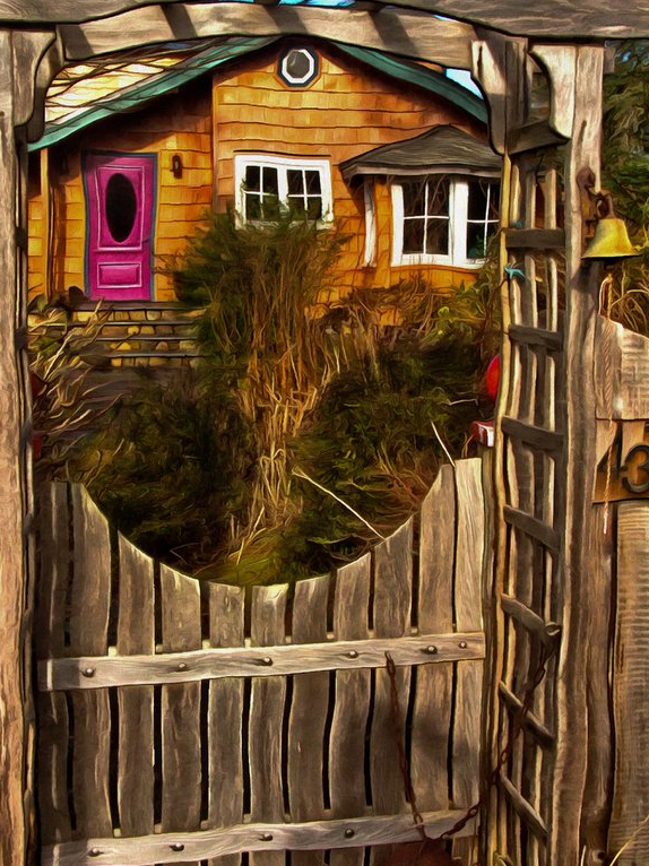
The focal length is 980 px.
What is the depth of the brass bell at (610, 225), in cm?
288.1
